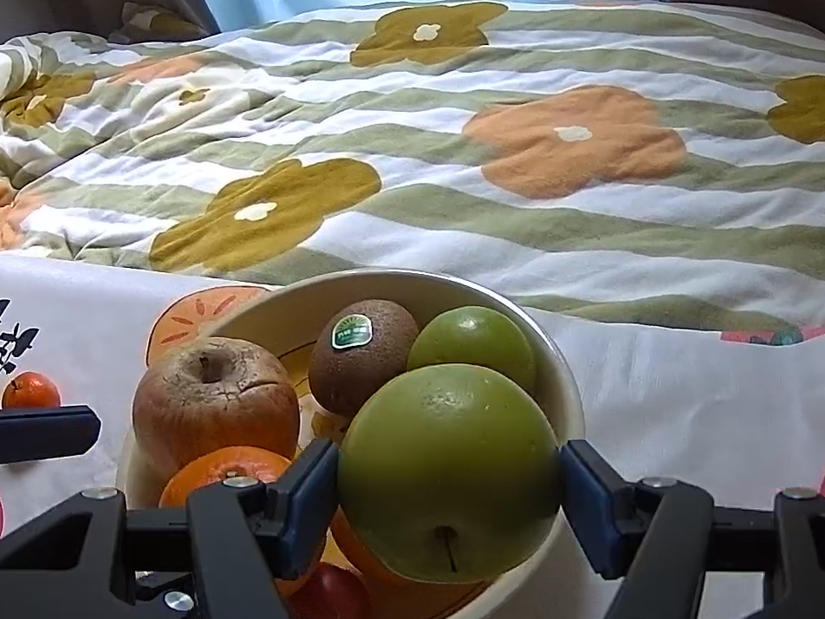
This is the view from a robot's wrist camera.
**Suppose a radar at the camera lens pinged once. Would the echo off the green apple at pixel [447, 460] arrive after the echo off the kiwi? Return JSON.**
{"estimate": "no"}

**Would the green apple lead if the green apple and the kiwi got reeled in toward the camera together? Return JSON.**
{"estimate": "yes"}

